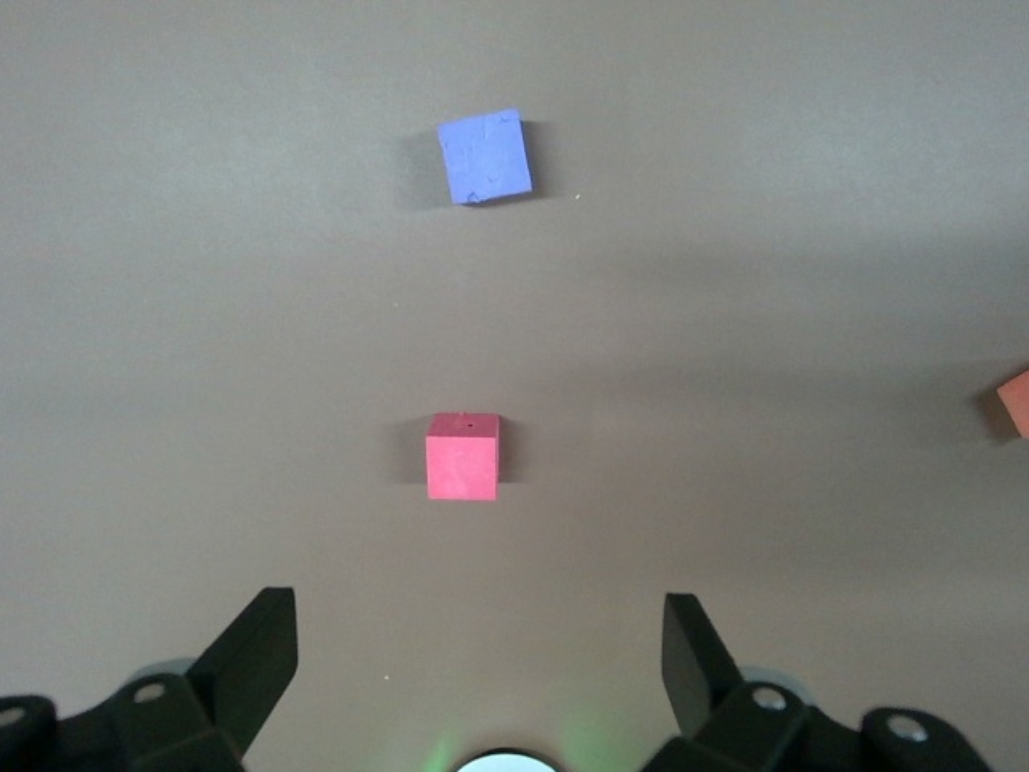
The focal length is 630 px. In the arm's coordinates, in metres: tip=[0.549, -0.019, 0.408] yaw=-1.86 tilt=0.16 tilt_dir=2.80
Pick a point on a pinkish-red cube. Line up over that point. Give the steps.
Pinkish-red cube: at (463, 457)
Spot straight below the gripper: (511, 348)
Gap right in the picture ≈ -0.042 m
Gap up in the picture ≈ -0.083 m
Picture right, in the arm's axes = (cos(yaw), sin(yaw)) = (cos(-1.86), sin(-1.86)) = (-0.285, -0.958)
Picture up, in the arm's axes = (-sin(yaw), cos(yaw)) = (0.958, -0.285)
Move = gap right · picture right + gap up · picture up = -0.042 · (-0.285, -0.958) + (-0.083) · (0.958, -0.285) = (-0.068, 0.064) m
Target = tip + move = (0.549, -0.019) + (-0.068, 0.064) = (0.481, 0.045) m
Distance to move = √((-0.068)² + 0.064²) = 0.093 m
Lined up before the move (within 0.02 m)? 0.093 ≥ 0.02, so no
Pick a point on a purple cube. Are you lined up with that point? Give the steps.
Purple cube: at (486, 158)
Spot straight below the gripper: (511, 348)
Gap right in the picture ≈ -0.014 m
Gap up in the picture ≈ 0.156 m
Picture right, in the arm's axes = (cos(yaw), sin(yaw)) = (cos(-1.86), sin(-1.86)) = (-0.285, -0.958)
Picture up, in the arm's axes = (-sin(yaw), cos(yaw)) = (0.958, -0.285)
Move = gap right · picture right + gap up · picture up = -0.014 · (-0.285, -0.958) + 0.156 · (0.958, -0.285) = (0.153, -0.031) m
Target = tip + move = (0.549, -0.019) + (0.153, -0.031) = (0.702, -0.050) m
Distance to move = √(0.153² + (-0.031)²) = 0.156 m
Lined up (within 0.02 m)? 0.156 ≥ 0.02, so no
